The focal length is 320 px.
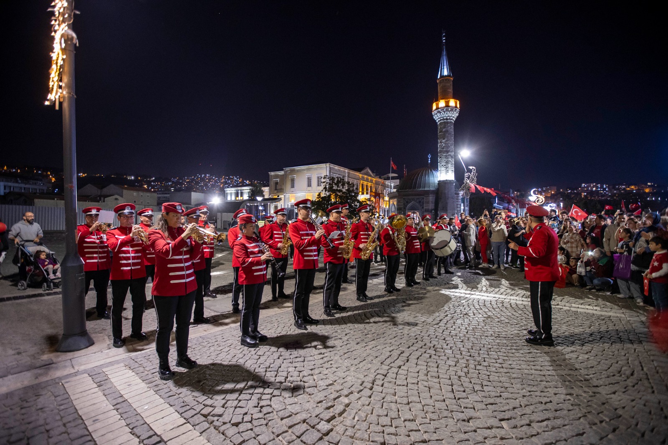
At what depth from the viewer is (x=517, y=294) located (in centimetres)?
898

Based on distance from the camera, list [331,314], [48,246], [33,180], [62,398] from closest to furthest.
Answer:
[62,398] < [331,314] < [48,246] < [33,180]

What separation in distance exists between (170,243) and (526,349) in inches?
222

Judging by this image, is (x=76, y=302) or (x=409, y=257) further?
(x=409, y=257)

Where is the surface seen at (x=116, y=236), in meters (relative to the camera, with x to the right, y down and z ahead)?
(-3.82, 0.25, 5.61)

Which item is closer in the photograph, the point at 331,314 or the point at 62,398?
the point at 62,398

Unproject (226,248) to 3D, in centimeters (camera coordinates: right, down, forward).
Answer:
(-757, 181, 2250)

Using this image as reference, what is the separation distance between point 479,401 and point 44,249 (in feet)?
37.4

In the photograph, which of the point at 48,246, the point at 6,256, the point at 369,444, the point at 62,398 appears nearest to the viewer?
the point at 369,444

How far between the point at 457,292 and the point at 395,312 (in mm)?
3065

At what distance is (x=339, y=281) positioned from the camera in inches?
296

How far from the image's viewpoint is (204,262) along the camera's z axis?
23.5ft

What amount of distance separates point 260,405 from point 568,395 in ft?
11.9

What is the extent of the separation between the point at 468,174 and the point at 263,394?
4730 cm

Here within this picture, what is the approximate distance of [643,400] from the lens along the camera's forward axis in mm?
3689

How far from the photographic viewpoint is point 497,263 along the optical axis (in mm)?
14148

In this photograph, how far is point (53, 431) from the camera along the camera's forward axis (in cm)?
323

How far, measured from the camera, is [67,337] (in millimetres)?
5160

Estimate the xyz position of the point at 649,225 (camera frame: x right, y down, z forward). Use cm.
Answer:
(808, 7, 820)

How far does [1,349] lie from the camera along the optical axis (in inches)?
204

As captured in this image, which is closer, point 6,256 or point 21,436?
point 21,436

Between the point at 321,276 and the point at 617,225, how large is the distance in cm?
993

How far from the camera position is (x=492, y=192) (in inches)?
1537
